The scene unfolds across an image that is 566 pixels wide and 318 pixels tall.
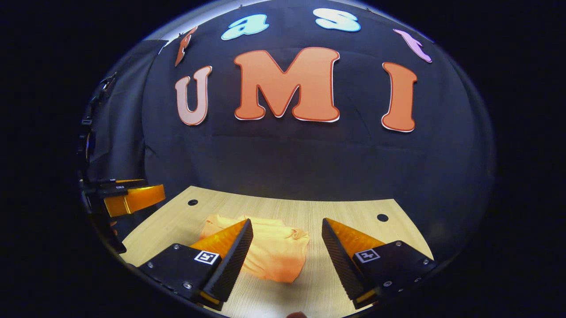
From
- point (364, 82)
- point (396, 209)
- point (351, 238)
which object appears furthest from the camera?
point (396, 209)

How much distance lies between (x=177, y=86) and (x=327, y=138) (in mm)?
713

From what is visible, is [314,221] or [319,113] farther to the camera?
[314,221]

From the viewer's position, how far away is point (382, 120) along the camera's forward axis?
371 mm

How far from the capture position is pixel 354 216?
1.498 ft

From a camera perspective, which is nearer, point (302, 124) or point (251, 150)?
point (302, 124)

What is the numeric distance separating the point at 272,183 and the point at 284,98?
1.173ft

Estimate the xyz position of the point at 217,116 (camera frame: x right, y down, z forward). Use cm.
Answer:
(-24.5, -19.7, 45.9)

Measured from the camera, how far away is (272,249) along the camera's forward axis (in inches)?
12.68

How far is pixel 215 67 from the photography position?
14.46 inches

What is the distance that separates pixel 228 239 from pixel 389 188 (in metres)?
0.65

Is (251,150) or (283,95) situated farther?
(251,150)

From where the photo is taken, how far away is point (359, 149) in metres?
0.44

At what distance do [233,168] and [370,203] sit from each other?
2.017ft

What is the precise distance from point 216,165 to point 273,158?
0.860 ft

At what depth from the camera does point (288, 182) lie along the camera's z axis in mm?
546

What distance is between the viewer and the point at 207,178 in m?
0.61

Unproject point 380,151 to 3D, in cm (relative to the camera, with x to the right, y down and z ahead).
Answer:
(34.9, -4.7, 42.5)

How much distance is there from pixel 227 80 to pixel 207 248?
52.6 cm

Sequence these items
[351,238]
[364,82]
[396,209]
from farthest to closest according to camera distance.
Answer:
1. [396,209]
2. [364,82]
3. [351,238]

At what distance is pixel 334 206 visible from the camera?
52.8 centimetres

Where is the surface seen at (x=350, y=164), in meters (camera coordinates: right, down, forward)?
(0.239, 0.004, 0.469)

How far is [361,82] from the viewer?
32.7cm
